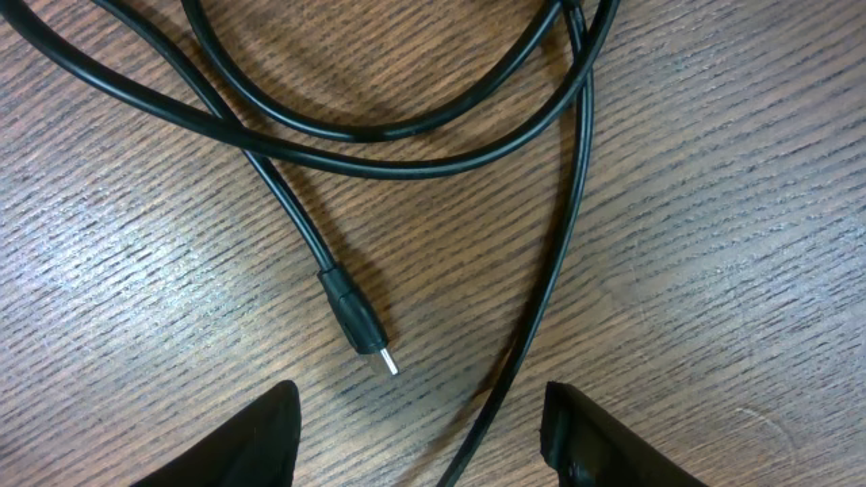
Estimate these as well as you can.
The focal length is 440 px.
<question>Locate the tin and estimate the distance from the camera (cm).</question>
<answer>No tin visible</answer>
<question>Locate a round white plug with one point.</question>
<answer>No round white plug in view</answer>
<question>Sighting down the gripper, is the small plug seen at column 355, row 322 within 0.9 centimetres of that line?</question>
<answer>No</answer>
